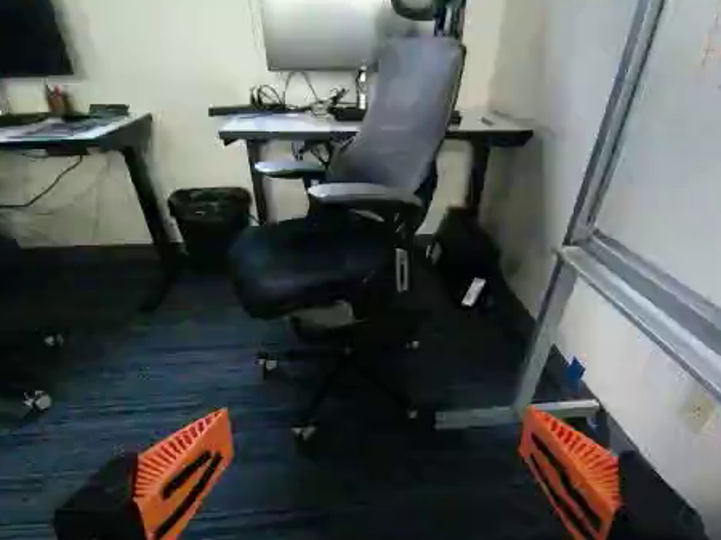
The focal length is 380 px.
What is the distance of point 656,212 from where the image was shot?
2.194 ft

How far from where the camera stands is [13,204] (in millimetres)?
2100

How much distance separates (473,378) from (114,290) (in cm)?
179.4

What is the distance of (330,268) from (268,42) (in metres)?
1.25

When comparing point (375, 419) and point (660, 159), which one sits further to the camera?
point (375, 419)

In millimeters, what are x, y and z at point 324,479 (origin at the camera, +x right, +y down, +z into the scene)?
(-106, 601, 1018)

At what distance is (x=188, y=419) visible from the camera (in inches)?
48.35

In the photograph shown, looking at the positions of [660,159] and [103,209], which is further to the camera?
[103,209]

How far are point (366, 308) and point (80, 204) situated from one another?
190.4cm

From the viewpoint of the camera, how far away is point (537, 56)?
1.65 metres

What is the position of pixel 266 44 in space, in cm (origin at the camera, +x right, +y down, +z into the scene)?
(-39.7, -94.3, 180.3)

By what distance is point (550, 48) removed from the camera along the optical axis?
1560 millimetres

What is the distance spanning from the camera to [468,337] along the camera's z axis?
162.3 cm

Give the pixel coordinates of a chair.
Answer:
(356, 202)

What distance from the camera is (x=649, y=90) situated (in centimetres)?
69.3

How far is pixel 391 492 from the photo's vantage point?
97.9 centimetres

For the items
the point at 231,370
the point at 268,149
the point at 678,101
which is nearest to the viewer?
the point at 678,101

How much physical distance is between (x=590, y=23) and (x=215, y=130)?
5.311 feet
